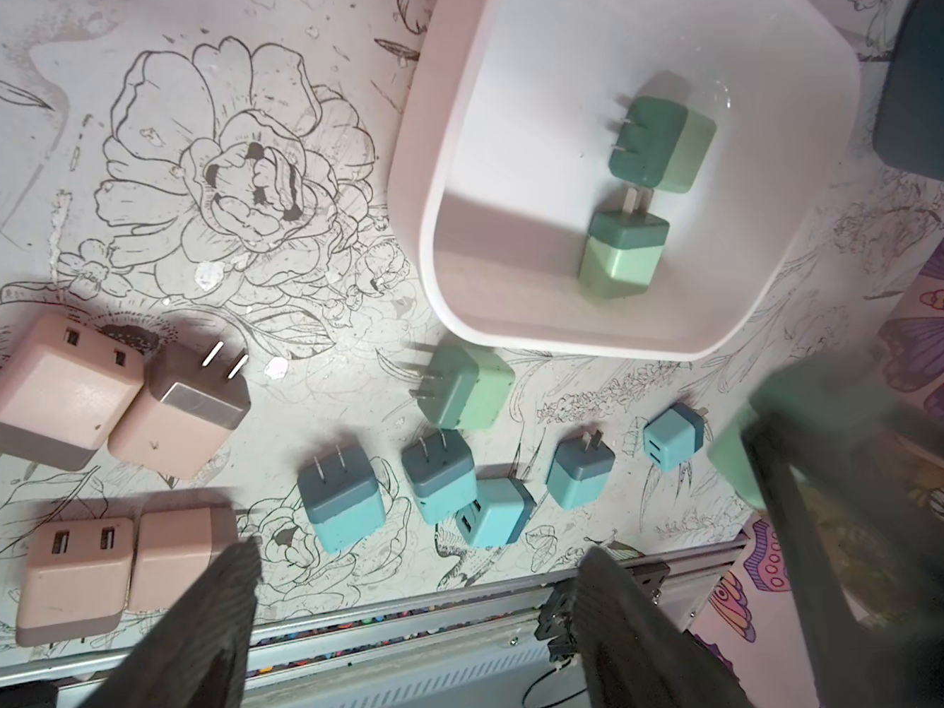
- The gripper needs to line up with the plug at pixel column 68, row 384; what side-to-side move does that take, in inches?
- left: 5.1 in
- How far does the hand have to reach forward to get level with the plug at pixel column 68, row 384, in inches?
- 3.2 in
